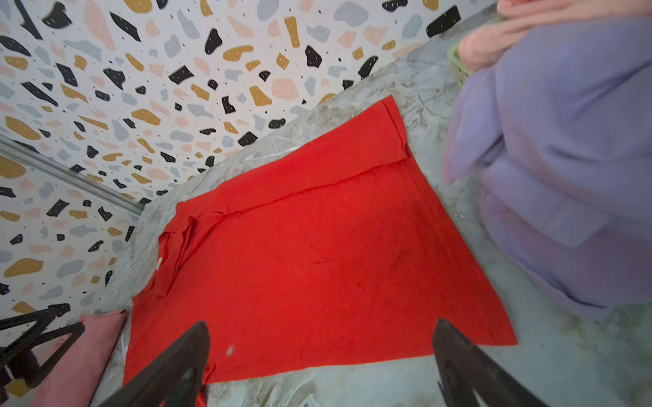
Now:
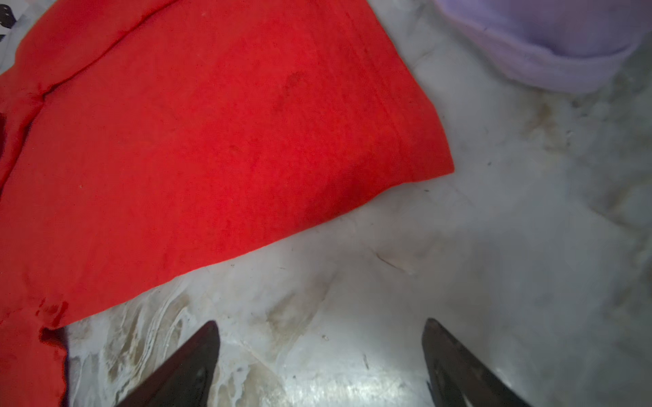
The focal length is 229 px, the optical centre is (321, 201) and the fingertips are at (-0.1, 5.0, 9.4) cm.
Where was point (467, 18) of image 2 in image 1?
[516, 259]
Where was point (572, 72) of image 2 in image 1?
[581, 309]
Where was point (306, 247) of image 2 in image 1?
[411, 371]
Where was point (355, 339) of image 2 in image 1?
out of view
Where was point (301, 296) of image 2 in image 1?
out of view
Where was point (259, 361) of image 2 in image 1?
out of view
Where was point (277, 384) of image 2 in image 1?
out of view
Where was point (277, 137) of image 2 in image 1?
[391, 287]
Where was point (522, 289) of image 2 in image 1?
out of view
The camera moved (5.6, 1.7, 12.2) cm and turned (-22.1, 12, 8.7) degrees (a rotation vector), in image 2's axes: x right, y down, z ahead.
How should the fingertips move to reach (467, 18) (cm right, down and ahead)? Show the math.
Match in image 1: (516, 259)
Lens distortion: small, but non-square pixels can throw off triangulation
Depth by eye ≈ 10.0 cm
Right of the camera ≈ 6.4 cm
Down from the camera ≈ -7.5 cm
Offset = (right, down, depth) - fingertips = (6.4, -7.5, 10.0) - (-0.1, 5.0, 9.4) = (6.5, -12.5, 0.6) cm
Would closing now pinch that exact spot? no
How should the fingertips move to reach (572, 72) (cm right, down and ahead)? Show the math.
Match in image 1: (581, 309)
Lens distortion: small, but non-square pixels can throw off triangulation
Depth by eye ≈ 8.2 cm
Right of the camera ≈ 9.0 cm
Down from the camera ≈ -4.4 cm
Offset = (right, down, depth) - fingertips = (9.0, -4.4, 8.2) - (-0.1, 5.0, 9.4) = (9.1, -9.4, -1.2) cm
Would closing now pinch that exact spot? no
